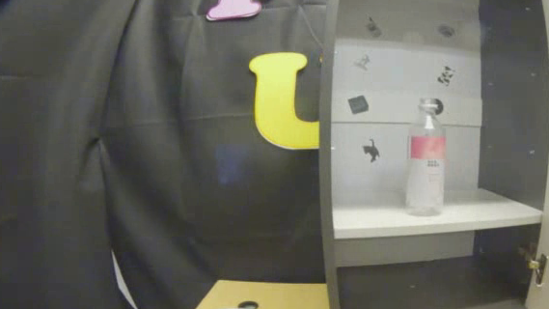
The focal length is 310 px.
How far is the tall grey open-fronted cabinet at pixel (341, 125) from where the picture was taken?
approx. 67.0 centimeters
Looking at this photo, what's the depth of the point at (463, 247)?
approx. 62.4 centimeters
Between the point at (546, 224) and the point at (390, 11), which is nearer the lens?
the point at (546, 224)
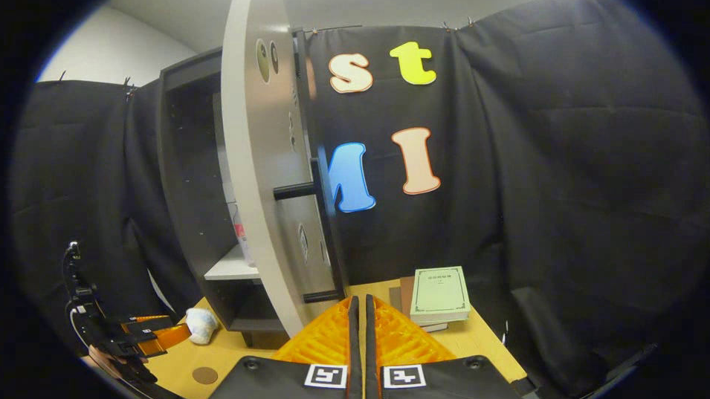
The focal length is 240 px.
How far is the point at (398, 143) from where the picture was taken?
approx. 38.0 centimeters
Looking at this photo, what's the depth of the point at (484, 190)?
approx. 39.1 centimeters
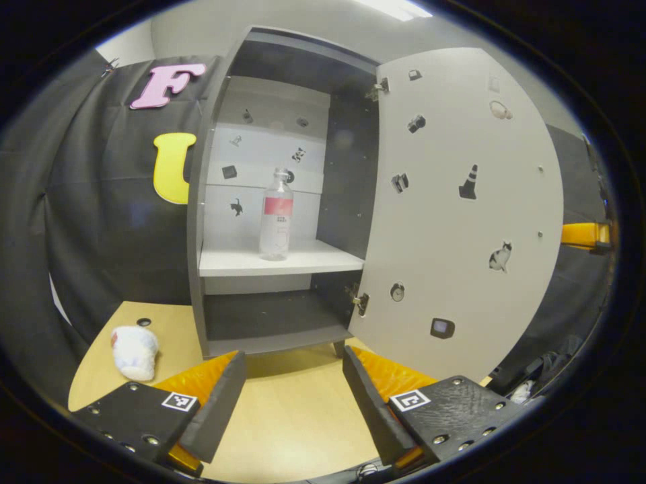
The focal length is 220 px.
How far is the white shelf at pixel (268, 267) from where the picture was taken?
approx. 37.1 centimeters
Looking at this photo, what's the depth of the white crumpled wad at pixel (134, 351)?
approx. 28.8 centimeters
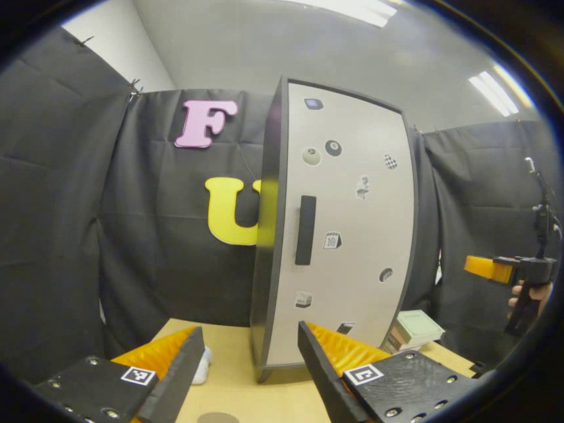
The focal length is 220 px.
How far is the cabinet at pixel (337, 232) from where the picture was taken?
approx. 43.3 centimeters
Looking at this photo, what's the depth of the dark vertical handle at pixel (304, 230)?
approx. 40.6 centimeters
